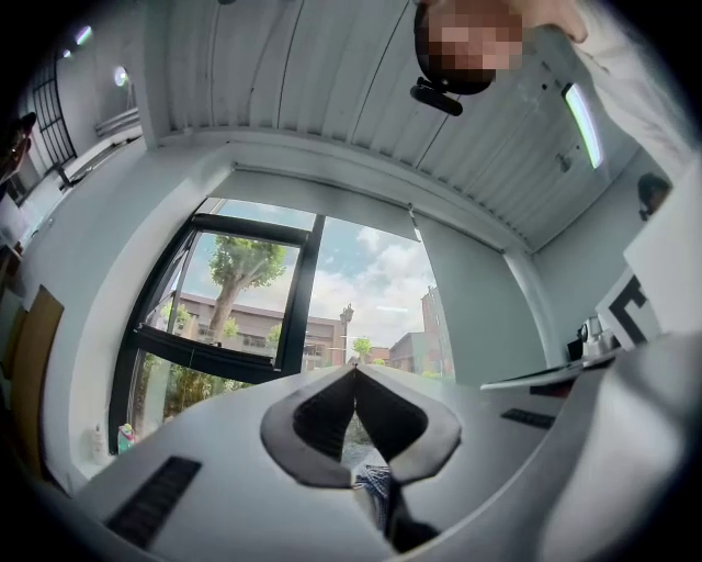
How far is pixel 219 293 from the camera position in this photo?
2.518 ft

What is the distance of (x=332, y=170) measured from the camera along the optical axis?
50.47 inches

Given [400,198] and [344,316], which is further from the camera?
[400,198]

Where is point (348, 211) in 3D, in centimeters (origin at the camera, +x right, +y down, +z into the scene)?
(-1.5, -54.6, 120.7)

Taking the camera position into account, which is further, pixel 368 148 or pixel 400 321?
pixel 368 148

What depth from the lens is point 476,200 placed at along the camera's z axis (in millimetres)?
1656

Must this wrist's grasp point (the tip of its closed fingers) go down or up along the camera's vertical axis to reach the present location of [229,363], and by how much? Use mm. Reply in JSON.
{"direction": "down", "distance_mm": 294}

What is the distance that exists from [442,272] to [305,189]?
126.5cm

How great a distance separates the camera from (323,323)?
0.797 meters

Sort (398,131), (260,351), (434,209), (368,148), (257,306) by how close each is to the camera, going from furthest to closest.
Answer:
(434,209)
(368,148)
(398,131)
(257,306)
(260,351)

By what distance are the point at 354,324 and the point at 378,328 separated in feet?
0.442

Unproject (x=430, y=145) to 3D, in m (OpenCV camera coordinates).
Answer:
(0.772, -1.322, 1.232)

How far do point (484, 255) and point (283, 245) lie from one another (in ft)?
6.887

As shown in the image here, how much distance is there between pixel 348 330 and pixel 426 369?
19.22 inches

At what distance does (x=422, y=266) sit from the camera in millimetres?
1171

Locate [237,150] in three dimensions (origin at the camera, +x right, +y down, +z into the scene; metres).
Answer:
(-0.995, -1.165, 1.063)

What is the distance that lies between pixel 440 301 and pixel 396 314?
0.351 meters

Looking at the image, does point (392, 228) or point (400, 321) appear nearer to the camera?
point (400, 321)

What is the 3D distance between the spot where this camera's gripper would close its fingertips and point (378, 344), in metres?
0.769

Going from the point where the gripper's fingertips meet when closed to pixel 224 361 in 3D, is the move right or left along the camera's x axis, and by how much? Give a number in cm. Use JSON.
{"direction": "left", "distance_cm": 54.6}

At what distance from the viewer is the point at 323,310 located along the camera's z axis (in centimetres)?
82.8

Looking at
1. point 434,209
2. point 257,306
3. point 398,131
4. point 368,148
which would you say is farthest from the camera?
point 434,209

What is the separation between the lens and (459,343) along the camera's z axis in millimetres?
888

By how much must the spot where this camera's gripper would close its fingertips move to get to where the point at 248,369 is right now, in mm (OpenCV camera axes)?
(-439, 315, 482)

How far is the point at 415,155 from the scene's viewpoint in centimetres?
134.5

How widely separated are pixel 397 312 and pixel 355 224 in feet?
2.297

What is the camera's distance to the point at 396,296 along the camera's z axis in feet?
3.218
